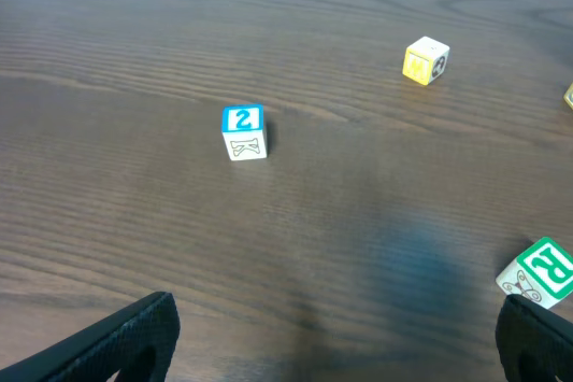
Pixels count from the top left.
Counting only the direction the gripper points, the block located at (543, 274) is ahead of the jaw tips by 8.0 centimeters.
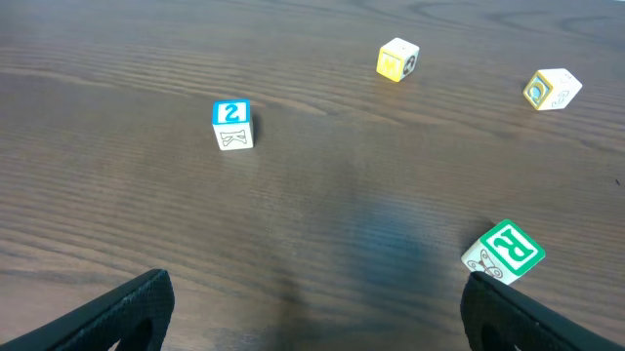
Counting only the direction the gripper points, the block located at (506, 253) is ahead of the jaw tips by 8.1 centimeters.
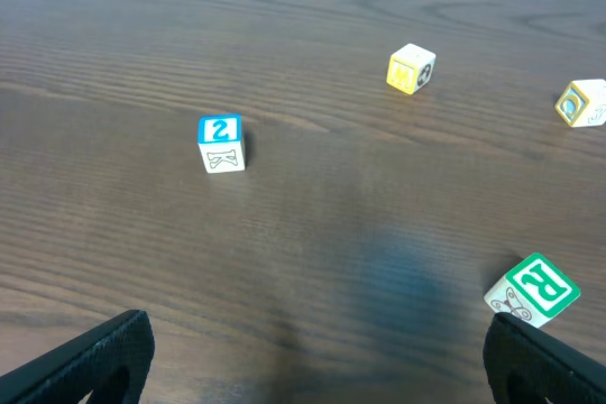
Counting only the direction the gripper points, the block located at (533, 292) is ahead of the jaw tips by 8.0 centimeters.
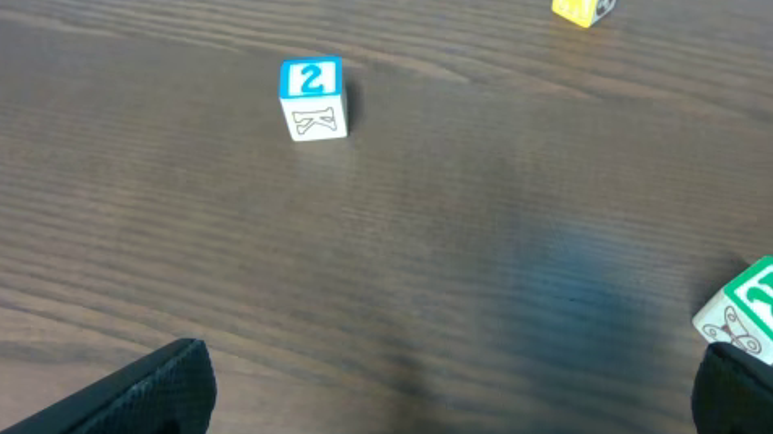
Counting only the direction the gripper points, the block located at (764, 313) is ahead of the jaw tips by 8.0 centimeters.
